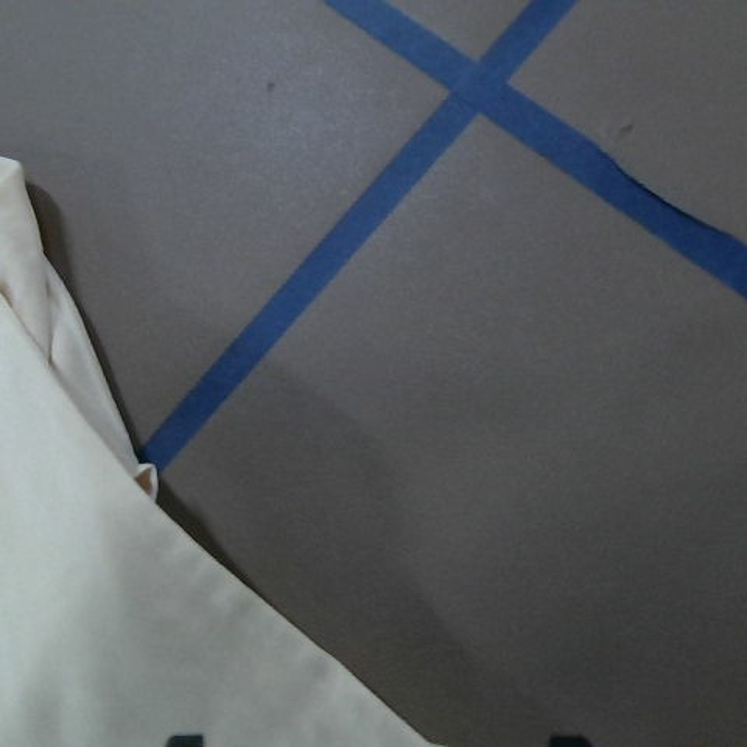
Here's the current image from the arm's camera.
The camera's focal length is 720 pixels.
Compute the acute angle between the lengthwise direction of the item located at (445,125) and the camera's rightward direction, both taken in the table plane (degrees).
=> ~46°
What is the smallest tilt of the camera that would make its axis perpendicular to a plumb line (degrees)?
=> ~72°
